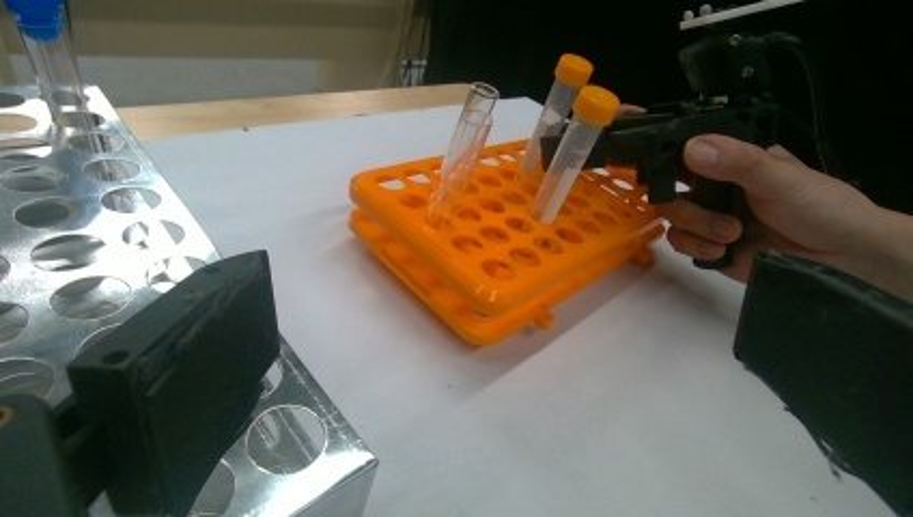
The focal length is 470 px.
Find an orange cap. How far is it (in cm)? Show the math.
Location: (597, 102)
Edges: (577, 96), (614, 114)
Size in pixels = √((614 − 577)² + (114 − 96)²) = 41 px
True size ≈ 2.0 cm
Depth = focal length × true size ÷ size in pixels = 470 × 2.0 ÷ 41 = 22.9 cm
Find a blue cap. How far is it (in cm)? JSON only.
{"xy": [35, 29], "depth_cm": 17.2}
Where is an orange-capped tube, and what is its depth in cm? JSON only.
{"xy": [571, 70], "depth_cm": 27.9}
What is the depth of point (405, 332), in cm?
25.4
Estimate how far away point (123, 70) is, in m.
1.384
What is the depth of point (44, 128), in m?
0.194
